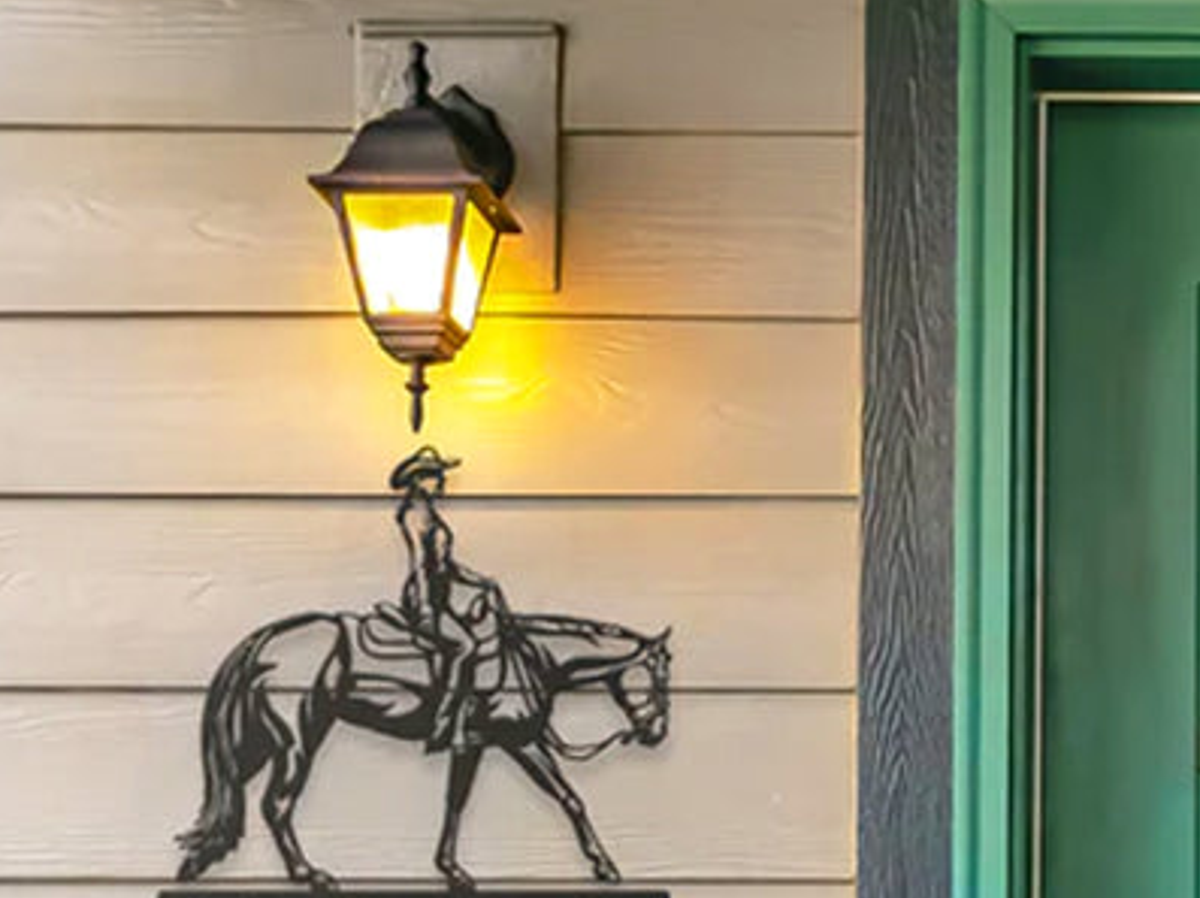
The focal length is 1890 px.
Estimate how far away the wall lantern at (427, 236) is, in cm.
166.5
